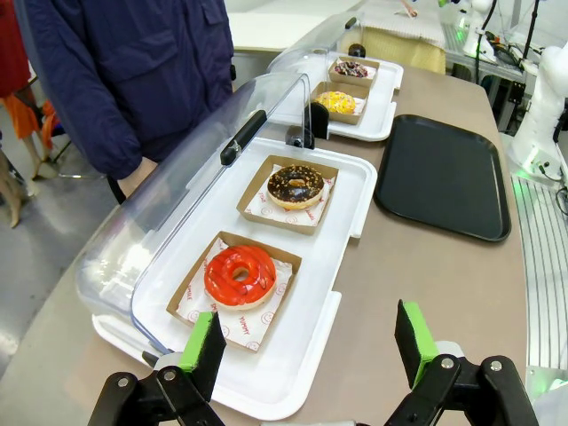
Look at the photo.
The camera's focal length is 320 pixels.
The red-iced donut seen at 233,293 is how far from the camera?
Roughly 0.397 metres
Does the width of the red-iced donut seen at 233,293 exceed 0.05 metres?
Yes
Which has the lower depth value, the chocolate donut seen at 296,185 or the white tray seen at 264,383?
The white tray
